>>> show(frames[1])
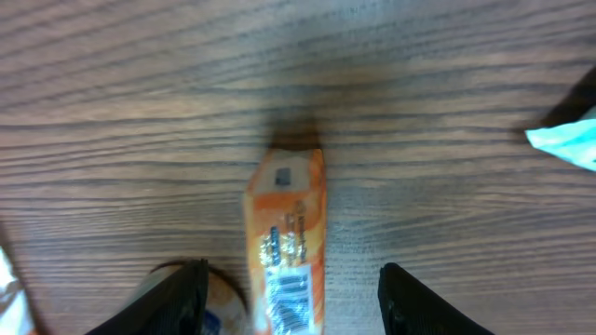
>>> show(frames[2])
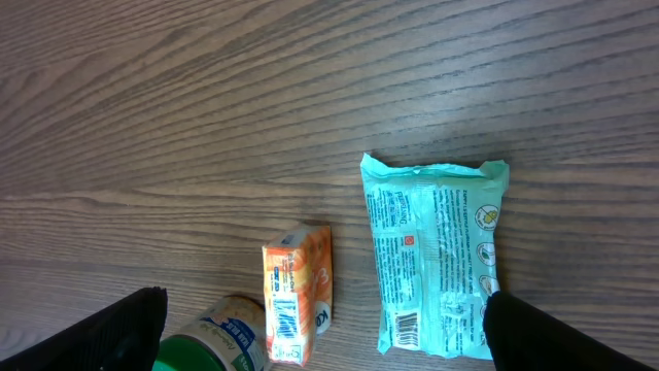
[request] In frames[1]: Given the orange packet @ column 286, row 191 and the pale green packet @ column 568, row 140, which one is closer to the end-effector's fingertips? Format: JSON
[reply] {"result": "orange packet"}
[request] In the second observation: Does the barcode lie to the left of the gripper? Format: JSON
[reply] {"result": false}
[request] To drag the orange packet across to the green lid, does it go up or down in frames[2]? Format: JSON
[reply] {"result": "down"}
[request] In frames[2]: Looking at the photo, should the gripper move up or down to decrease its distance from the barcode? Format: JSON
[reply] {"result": "down"}
